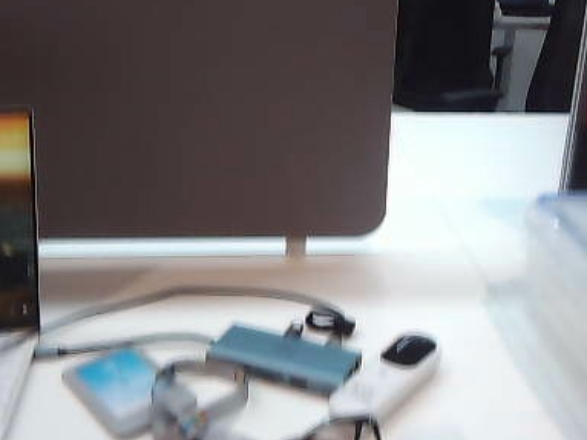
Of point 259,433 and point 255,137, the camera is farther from point 255,137.
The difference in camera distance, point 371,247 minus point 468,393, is 28 centimeters.
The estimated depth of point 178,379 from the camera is 58 centimeters.
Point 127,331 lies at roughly 65 centimeters from the camera.
